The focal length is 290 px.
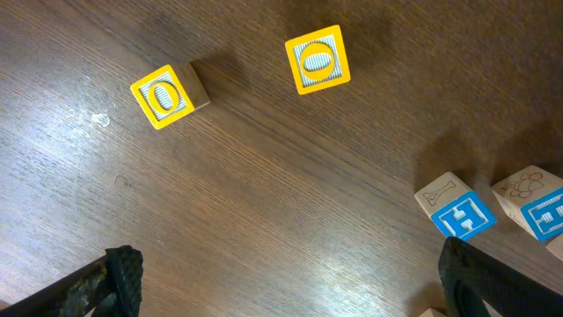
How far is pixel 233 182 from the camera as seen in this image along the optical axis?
0.220 meters

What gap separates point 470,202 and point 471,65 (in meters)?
0.085

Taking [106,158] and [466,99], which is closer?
[466,99]

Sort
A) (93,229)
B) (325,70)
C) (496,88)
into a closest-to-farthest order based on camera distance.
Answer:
1. (325,70)
2. (496,88)
3. (93,229)

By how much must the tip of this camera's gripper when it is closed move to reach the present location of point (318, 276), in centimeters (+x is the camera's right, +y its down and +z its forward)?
(3.2, 6.6, 14.8)

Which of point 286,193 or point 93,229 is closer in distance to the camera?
point 286,193

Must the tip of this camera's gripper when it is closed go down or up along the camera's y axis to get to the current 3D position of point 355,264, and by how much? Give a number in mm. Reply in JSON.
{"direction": "down", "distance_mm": 53}

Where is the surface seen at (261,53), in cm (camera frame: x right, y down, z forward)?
(-1.3, -6.9, 18.6)

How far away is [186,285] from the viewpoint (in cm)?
26.1

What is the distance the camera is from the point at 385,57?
0.179 metres

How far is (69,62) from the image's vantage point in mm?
200

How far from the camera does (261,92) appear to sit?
7.66 inches

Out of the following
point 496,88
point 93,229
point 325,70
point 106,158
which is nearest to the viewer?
point 325,70

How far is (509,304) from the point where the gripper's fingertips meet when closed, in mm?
61

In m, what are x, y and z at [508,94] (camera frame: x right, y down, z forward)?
(0.144, -0.041, 0.179)

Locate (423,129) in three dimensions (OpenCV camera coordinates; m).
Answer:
(0.096, -0.020, 0.192)

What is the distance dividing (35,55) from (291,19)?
0.599 feet

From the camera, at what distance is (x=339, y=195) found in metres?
0.215

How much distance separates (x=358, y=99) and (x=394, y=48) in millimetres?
37

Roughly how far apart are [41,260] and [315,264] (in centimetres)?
25.8

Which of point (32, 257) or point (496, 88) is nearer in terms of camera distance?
point (496, 88)

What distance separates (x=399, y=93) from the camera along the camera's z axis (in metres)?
0.186

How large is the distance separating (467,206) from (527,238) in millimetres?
83

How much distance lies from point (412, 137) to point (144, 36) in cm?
19.3

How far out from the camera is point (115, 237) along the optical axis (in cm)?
25.0

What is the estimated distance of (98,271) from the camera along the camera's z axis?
0.240 ft

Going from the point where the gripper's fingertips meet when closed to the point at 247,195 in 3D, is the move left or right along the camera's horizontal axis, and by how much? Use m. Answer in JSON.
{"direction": "left", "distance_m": 0.026}
